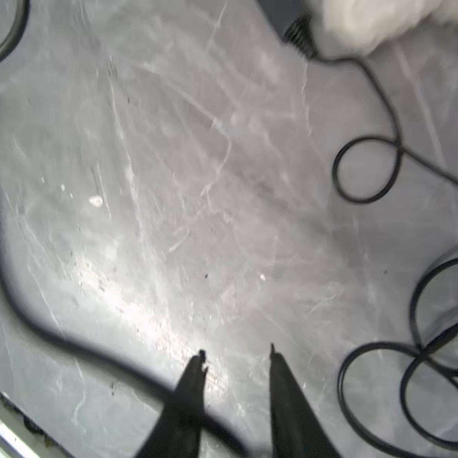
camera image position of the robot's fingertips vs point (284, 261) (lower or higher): Lower.
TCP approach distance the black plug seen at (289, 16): 22.0 cm.
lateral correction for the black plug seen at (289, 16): 5.2 cm right.
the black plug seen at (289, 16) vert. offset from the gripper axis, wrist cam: 13.9 cm up.
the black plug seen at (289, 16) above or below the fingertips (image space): Above.
